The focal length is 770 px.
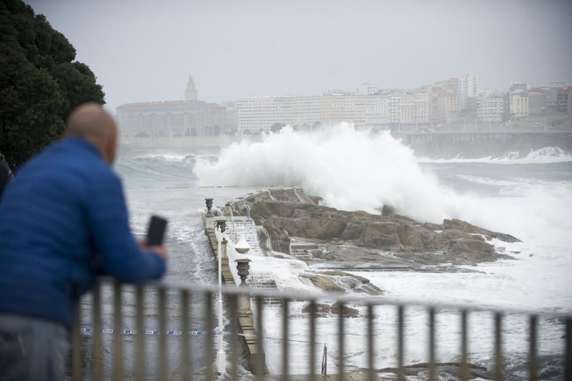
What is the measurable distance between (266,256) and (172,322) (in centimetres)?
2016

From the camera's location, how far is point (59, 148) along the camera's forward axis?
9.50 feet

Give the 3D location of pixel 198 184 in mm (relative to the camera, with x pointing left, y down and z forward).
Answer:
(7252, -472, 63844)

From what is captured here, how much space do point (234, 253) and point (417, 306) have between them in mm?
20313

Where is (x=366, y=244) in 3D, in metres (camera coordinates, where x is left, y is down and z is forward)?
(-3.24, 2.19, 31.14)

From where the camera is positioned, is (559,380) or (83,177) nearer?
(83,177)

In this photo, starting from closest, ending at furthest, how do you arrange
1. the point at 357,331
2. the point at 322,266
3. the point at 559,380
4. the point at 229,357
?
1. the point at 559,380
2. the point at 357,331
3. the point at 229,357
4. the point at 322,266

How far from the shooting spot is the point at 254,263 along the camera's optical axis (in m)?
24.2

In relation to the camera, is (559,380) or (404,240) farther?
(404,240)

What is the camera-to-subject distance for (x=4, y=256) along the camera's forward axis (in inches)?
109

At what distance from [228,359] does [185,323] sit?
28.3 ft

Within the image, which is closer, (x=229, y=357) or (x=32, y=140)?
(x=229, y=357)

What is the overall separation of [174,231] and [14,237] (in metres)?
25.5

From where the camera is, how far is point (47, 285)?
2766 millimetres

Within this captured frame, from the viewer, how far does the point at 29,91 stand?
73.2 ft

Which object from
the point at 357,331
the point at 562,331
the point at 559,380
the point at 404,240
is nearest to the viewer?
the point at 562,331

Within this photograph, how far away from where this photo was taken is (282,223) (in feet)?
105

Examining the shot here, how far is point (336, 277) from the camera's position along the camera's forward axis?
22328 millimetres

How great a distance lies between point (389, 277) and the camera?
82.8 feet

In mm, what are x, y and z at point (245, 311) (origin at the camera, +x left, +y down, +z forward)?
(684, 2058, 13117)

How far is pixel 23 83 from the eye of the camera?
73.2 feet

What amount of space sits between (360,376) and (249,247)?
23.3ft

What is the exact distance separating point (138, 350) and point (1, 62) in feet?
66.0
